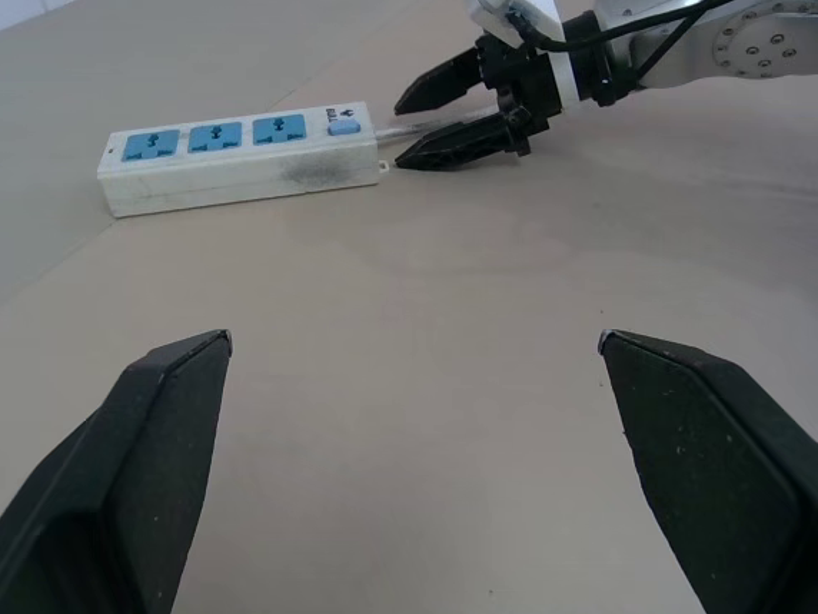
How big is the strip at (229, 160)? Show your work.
Physical size ≈ 17.1 cm
Edges: (97, 177), (377, 141)
Size in the image = √((377 − 97)² + (177 − 141)²) = 282 px
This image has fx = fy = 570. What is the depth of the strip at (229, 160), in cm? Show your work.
Distance = focal length × physical size ÷ size in the image = 570 × 17.1 ÷ 282 = 34.6 cm
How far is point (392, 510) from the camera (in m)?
0.212
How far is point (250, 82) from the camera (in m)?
0.465
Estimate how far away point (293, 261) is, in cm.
31.7
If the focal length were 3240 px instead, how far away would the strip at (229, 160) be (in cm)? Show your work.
Distance = focal length × physical size ÷ size in the image = 3240 × 17.1 ÷ 282 = 196.5 cm
